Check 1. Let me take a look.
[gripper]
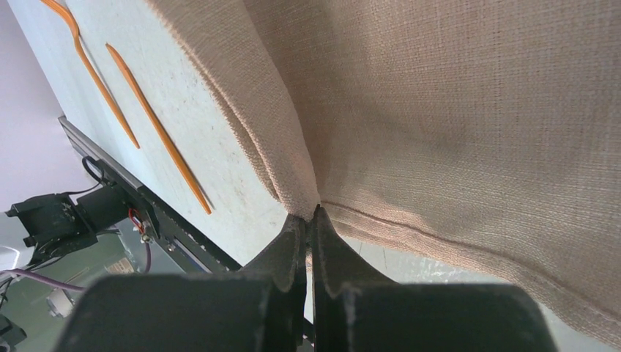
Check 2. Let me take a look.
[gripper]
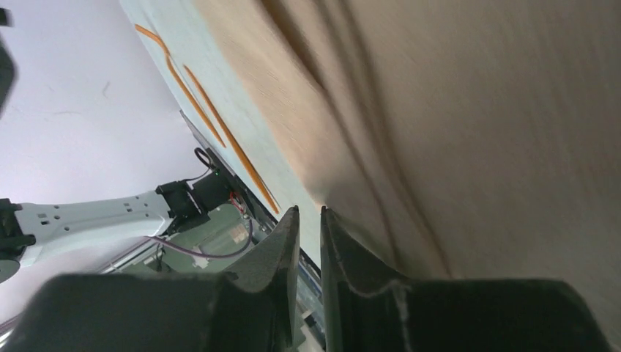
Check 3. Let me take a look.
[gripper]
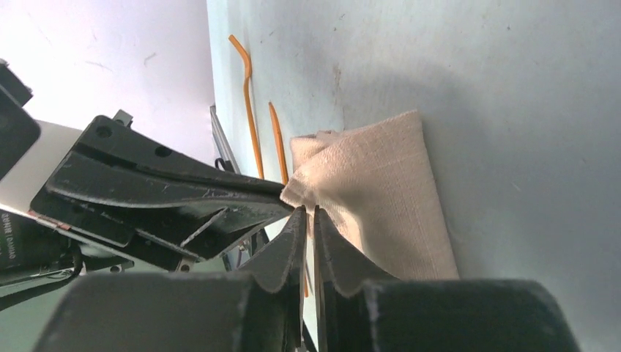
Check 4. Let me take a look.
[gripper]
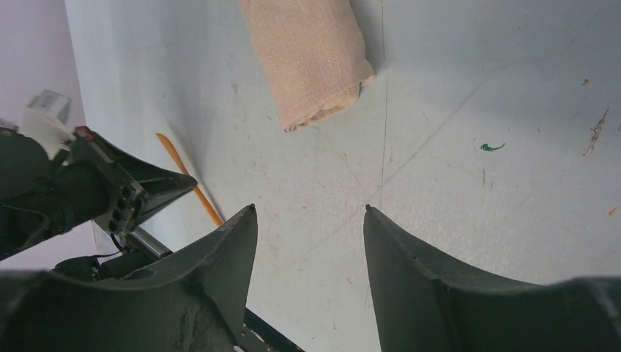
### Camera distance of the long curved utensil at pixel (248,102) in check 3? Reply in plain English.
Depth: 371 millimetres.

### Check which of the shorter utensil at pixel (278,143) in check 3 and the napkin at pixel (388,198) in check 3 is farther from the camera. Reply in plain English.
The shorter utensil.

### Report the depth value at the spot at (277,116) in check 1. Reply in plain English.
The depth is 126 millimetres.

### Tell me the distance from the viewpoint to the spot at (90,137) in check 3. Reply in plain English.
I'd estimate 173 millimetres.

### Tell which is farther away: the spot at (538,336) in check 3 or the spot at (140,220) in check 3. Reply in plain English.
Looks like the spot at (140,220) in check 3.

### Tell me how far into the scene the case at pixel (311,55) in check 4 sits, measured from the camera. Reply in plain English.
Its depth is about 221 millimetres.

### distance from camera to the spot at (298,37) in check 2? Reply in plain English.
Estimated at 96 millimetres.

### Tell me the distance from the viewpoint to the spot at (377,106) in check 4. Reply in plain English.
Its depth is about 224 millimetres.

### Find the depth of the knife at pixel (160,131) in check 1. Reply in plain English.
The depth is 300 millimetres.

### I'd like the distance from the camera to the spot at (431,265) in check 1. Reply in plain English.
Depth: 150 millimetres.

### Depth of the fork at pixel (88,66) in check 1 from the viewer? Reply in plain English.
Approximately 345 millimetres.

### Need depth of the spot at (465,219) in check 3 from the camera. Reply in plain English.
Its depth is about 115 millimetres.

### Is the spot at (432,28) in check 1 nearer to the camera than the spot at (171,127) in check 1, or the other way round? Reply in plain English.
It looks like the spot at (432,28) in check 1 is nearer.

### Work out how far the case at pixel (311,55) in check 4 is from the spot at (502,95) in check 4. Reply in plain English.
Best guess: 123 millimetres.

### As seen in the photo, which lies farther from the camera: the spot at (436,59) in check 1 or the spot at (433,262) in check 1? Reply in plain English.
The spot at (433,262) in check 1, by depth.

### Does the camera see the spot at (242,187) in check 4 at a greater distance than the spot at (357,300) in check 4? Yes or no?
yes

